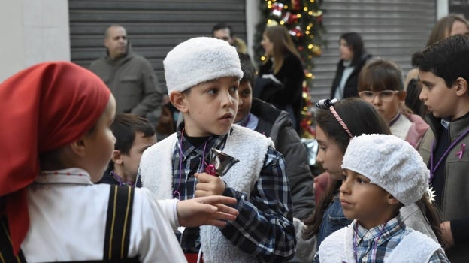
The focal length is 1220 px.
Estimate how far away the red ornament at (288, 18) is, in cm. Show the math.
Edges: (281, 19), (300, 15)
Actual size ≈ 30.0 cm
Size in pixels = sqrt((300 - 281)^2 + (19 - 15)^2) = 19 px
Depth = focal length * actual size / size in pixels = 1220 * 30.0 / 19 = 1926.3 cm
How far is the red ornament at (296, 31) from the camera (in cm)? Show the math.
Edges: (288, 31), (302, 31)
Actual size ≈ 22.5 cm
Size in pixels = 302 - 288 = 14 px
Depth = focal length * actual size / size in pixels = 1220 * 22.5 / 14 = 1960.7 cm
